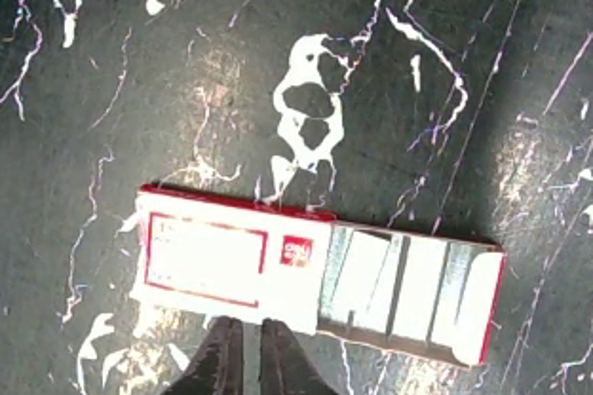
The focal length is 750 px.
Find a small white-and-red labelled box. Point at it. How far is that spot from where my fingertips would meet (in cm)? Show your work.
Where the fingertips would meet: at (253, 342), depth ~ 14.9 cm
Small white-and-red labelled box: at (388, 289), depth ~ 24.4 cm
Ahead = object depth - fingertip depth = 24.4 - 14.9 = 9.5 cm
Right of the fingertips ~ 4.3 cm
Down from the fingertips ~ -0.5 cm
Straight-line distance = sqrt(ahead**2 + right**2 + down**2) = sqrt(9.5**2 + 4.3**2 + (-0.5)**2) = 10.4 cm
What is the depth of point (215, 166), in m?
0.258
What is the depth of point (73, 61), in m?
0.263
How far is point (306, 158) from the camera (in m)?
0.250
